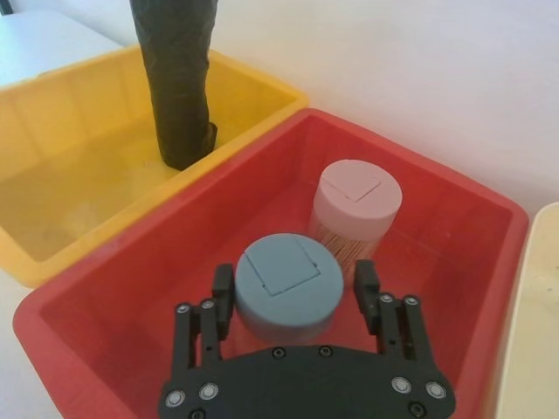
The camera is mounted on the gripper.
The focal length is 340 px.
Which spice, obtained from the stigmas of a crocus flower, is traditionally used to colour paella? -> Saffron
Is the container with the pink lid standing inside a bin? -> Yes, the container with the pink lid is standing inside a bin.
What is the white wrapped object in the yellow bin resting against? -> The wrapped object in the yellow bin is black rather than white.
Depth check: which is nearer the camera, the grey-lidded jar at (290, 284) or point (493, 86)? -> the grey-lidded jar at (290, 284)
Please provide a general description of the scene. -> A dark gripper is positioned around a container with a grey-blue lid, above or inside a red bin that also holds a pink-lidded container of thin sticks. Beside it is a yellow bin with a long object wrapped in black, and part of a cream-coloured item is visible at the right edge. The background is a plain, pale surface.
